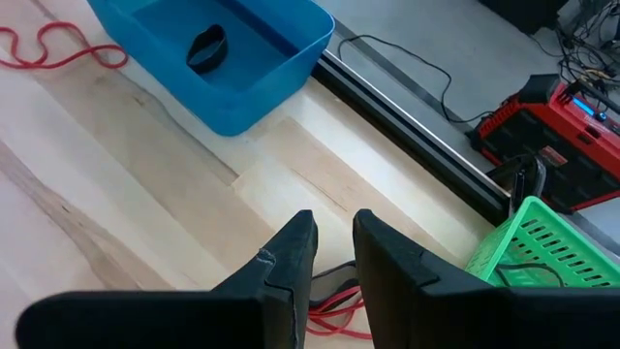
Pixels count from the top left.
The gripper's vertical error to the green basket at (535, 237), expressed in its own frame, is 7.9 cm down.
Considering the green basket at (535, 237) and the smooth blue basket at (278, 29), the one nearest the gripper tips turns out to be the green basket.
